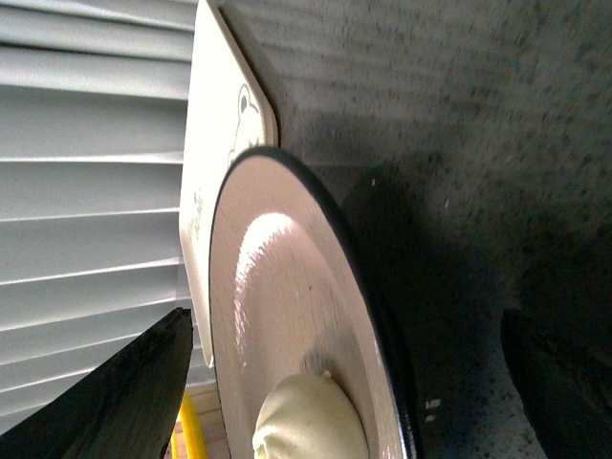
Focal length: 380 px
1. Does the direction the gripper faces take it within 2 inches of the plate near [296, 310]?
no
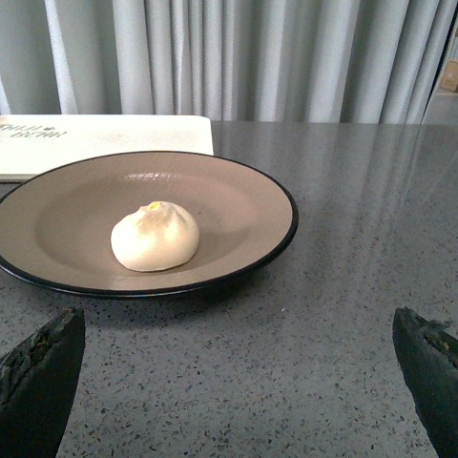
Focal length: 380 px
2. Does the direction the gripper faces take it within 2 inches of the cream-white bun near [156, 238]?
no
